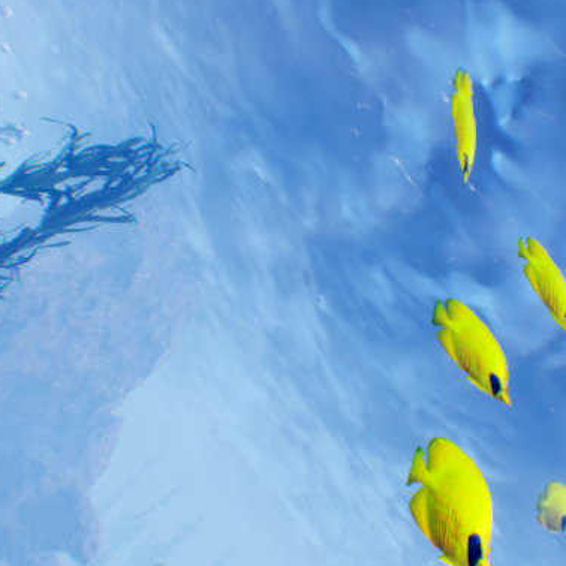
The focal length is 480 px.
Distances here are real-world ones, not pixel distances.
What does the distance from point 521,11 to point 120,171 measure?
24.4ft

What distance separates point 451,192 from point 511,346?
440cm

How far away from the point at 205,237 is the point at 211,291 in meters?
4.28

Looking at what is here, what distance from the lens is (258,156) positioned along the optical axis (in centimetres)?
1638

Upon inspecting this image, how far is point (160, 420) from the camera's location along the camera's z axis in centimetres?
7056

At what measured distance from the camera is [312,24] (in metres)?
11.4

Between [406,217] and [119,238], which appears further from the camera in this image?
[119,238]

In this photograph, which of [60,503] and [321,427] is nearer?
[60,503]

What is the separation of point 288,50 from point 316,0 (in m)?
1.79

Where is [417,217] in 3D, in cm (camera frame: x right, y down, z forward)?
(354, -172, 1204)

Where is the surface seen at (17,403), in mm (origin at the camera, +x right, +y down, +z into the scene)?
(-11085, 5050, 22673)

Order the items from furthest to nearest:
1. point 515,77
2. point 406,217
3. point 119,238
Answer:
point 119,238
point 406,217
point 515,77

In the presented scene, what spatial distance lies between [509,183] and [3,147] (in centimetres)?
5390

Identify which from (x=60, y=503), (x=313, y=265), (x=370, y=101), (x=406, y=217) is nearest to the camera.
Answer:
(x=370, y=101)

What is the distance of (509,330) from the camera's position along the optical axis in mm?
11548

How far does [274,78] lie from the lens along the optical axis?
13569 millimetres

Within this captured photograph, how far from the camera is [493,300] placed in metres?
11.5

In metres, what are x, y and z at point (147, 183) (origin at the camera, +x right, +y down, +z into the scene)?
(-2.34, -1.81, 8.91)

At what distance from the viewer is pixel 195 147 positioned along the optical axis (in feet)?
64.3

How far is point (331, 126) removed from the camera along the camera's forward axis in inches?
503

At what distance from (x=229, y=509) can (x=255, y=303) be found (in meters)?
52.0

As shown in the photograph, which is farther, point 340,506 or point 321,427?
point 340,506

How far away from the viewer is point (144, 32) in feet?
58.8
